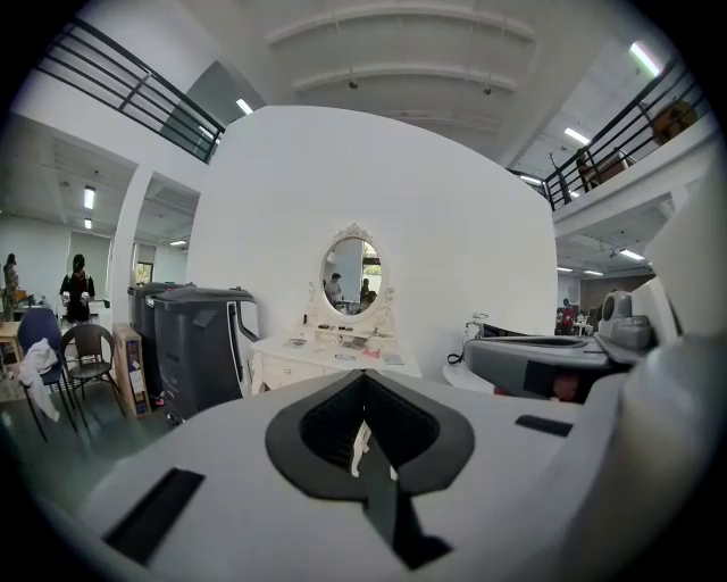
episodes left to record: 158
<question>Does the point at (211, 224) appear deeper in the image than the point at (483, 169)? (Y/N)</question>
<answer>Y</answer>
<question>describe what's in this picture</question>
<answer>A fisheye view of a large white room with an ornate white vanity and oval mirror against a partition wall, dark wheeled cases and chairs to the left, and grey robot or gripper parts in the foreground.</answer>
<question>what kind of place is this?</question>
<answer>indoors, a big open workspace with an upper level</answer>
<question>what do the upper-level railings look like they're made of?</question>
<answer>They look like dark painted metal.</answer>
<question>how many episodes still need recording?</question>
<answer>158 episodes</answer>
